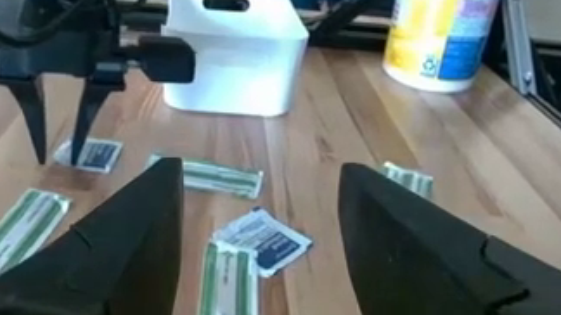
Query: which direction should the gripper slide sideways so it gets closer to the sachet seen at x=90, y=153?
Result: Left
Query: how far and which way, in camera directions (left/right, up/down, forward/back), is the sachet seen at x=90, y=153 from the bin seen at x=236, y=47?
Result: Left by 0.120 m, then down by 0.090 m, then back by 0.055 m
